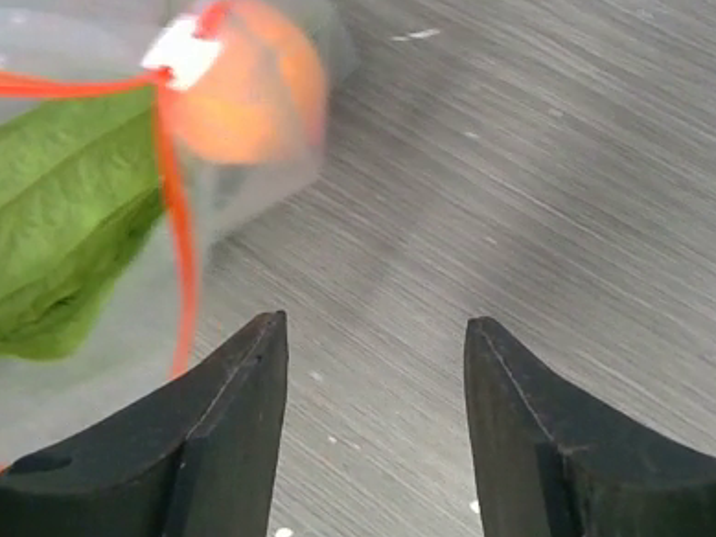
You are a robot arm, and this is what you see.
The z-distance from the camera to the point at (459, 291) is 14.3 inches.
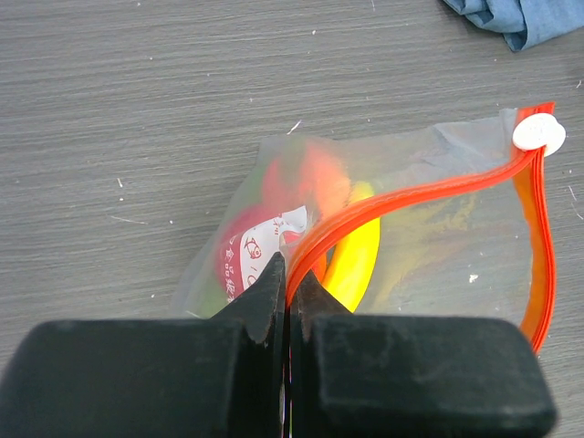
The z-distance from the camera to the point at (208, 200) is 14.1 inches.
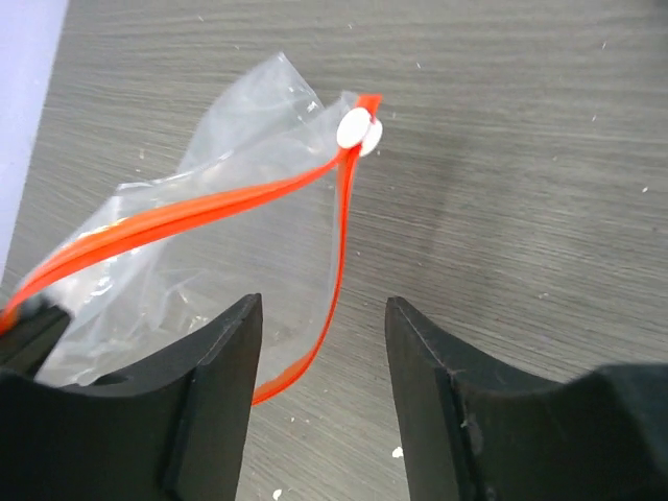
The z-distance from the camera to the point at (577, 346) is 8.4 inches.
